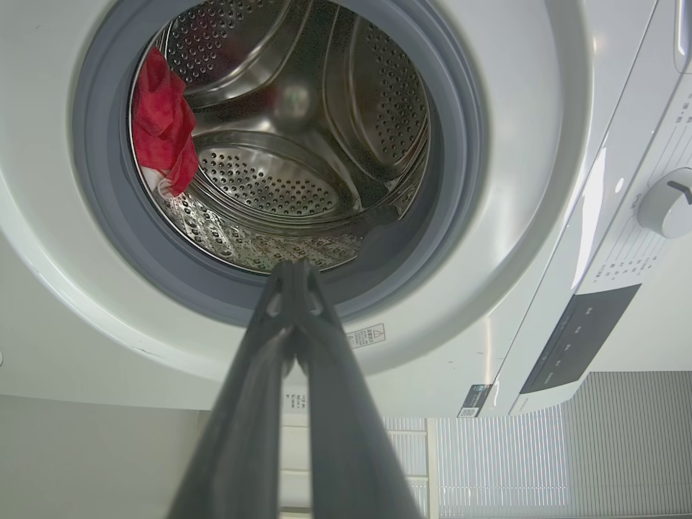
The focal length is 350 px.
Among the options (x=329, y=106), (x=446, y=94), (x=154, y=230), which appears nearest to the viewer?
(x=446, y=94)

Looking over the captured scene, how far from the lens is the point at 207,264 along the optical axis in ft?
1.318

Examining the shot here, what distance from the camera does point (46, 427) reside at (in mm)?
613

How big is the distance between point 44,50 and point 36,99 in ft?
0.131

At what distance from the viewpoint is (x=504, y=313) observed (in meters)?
0.375

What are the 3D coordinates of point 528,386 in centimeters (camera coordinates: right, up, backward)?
(21.4, -15.1, -45.3)

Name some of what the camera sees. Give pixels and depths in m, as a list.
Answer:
- white dial [677, 201]: 0.306 m

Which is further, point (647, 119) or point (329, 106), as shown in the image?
point (329, 106)

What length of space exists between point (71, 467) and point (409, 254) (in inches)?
33.13

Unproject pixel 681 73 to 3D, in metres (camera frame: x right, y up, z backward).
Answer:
(0.235, 0.130, -0.263)

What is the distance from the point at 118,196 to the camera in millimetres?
305

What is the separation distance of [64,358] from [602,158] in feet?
1.866

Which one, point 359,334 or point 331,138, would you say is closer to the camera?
point 359,334

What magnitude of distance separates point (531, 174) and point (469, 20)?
13.1cm

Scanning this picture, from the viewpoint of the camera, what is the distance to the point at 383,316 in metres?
0.393

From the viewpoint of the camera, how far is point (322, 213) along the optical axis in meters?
0.742

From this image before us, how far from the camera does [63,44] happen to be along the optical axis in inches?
8.99

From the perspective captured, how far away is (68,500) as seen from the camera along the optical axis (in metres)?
0.667
